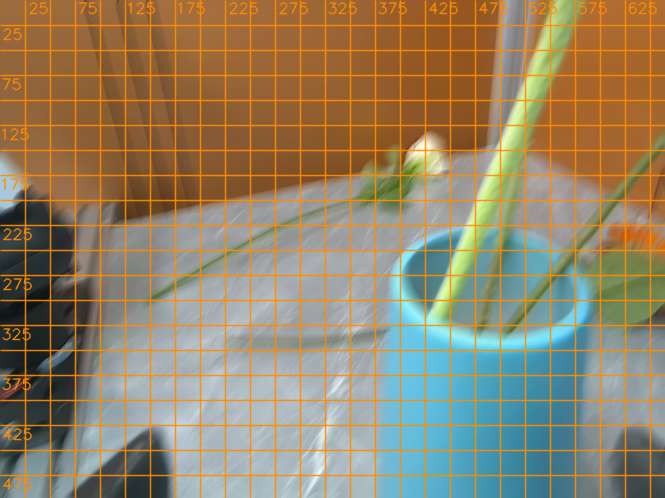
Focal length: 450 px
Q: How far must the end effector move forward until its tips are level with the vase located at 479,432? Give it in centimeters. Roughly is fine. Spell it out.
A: four centimetres
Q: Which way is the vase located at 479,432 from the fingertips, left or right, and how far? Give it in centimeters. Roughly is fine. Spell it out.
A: three centimetres right
